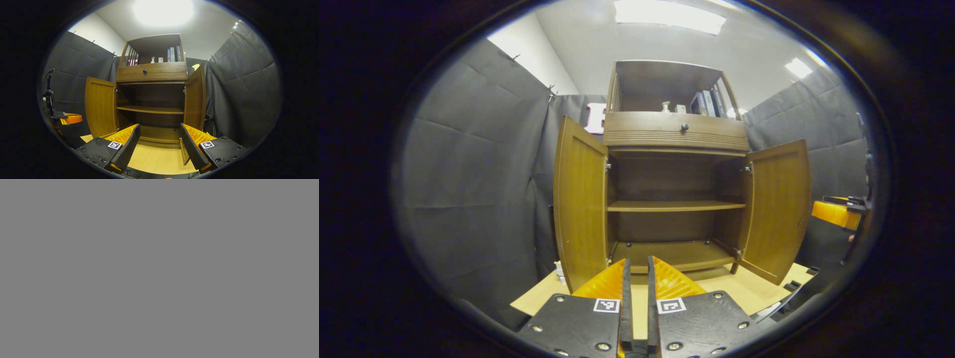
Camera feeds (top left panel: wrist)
How far does the camera sit from pixel <128, 38>?
A: 497.1 cm B: 299.5 cm C: 180.5 cm

C

Does pixel <198, 106> fall at a range of less than 10 cm from the camera?
A: Yes B: No

B

Estimate depth: pixel <217, 57>.
A: 89.7 cm B: 44.3 cm C: 63.0 cm

A

Tell me if pixel <110, 75> is farther away than pixel <153, 79>.
A: Yes B: No

A

Along the camera's depth axis, how much farther is pixel <168, 88> than pixel <115, 116>?
A: 9.9 cm B: 51.1 cm C: 29.6 cm D: 17.2 cm

C

